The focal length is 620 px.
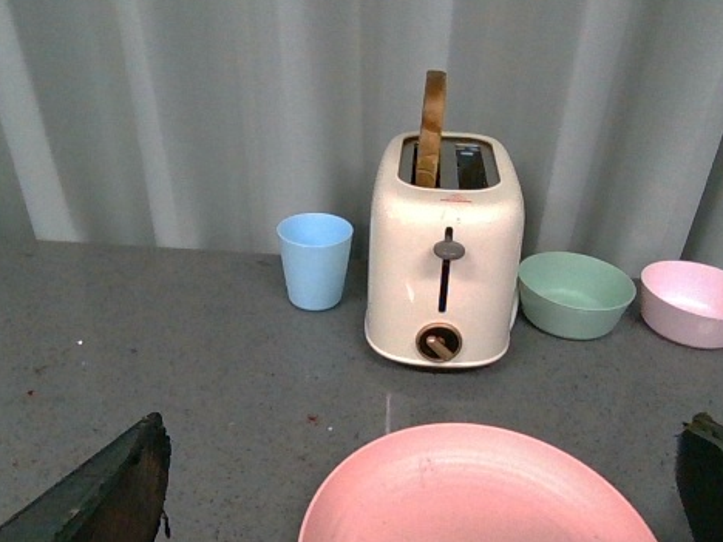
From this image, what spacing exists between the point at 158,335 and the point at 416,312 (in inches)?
10.34

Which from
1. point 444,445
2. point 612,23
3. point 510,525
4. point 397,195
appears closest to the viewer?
point 510,525

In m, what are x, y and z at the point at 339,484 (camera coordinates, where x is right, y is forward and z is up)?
(-0.016, 0.421, -0.148)

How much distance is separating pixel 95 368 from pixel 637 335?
1.762 ft

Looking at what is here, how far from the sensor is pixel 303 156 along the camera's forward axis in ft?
2.296

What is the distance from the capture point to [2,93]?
694 millimetres

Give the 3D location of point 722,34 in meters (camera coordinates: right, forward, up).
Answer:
(0.332, 0.574, 0.217)

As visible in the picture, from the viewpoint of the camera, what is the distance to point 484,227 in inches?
19.37

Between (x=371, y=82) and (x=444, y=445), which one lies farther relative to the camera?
(x=371, y=82)

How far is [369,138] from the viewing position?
2.325 feet

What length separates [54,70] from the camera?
0.695m

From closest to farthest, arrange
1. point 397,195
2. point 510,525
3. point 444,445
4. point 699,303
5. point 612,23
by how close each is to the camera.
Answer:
point 510,525
point 444,445
point 397,195
point 612,23
point 699,303

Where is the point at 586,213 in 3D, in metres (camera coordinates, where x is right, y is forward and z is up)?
(0.262, 0.721, 0.066)

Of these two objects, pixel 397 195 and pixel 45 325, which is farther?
pixel 45 325

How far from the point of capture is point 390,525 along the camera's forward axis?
0.415 m

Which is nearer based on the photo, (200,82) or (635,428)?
(635,428)

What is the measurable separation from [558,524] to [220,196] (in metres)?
0.537

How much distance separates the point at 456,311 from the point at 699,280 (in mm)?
340

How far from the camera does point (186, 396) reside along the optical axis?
20.83 inches

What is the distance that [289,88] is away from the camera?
2.167 feet

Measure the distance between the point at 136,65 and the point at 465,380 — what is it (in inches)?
18.53

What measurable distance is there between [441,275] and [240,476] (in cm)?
22.2

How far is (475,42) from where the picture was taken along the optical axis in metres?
0.646
